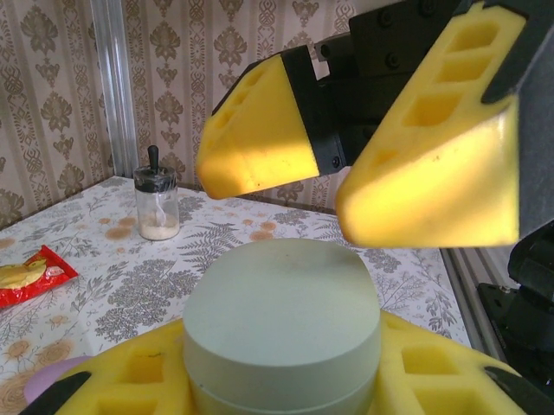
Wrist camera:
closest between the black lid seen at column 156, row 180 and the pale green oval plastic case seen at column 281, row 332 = The pale green oval plastic case.
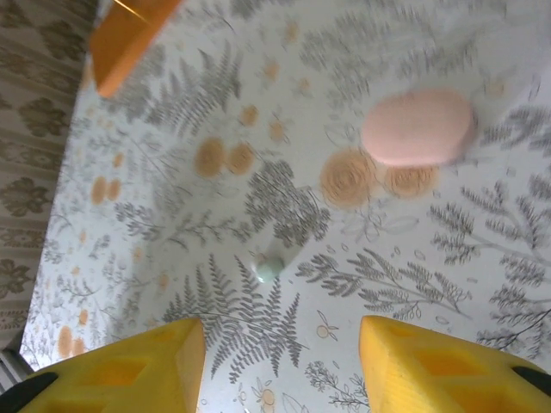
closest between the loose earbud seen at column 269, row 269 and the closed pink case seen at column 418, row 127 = The closed pink case.
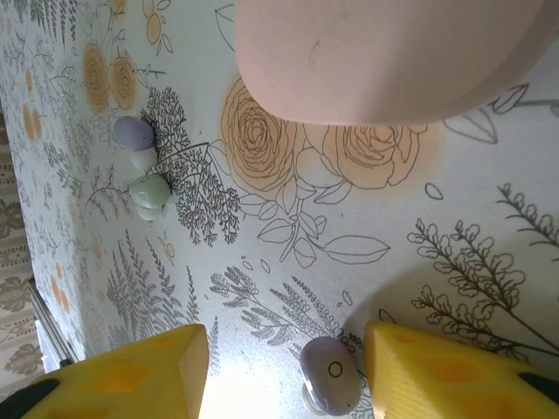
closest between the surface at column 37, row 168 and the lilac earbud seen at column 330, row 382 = The lilac earbud seen at column 330, row 382.
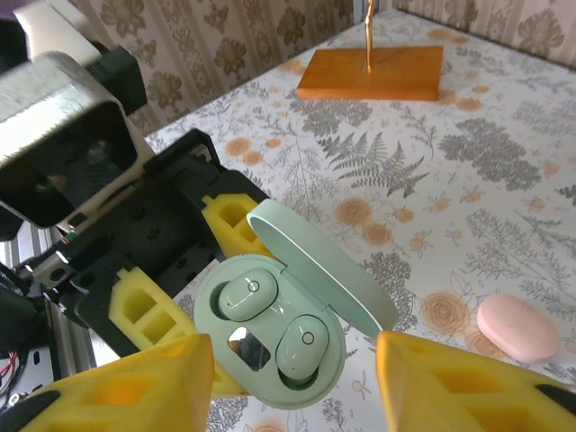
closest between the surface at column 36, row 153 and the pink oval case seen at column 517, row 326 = The surface at column 36, row 153.
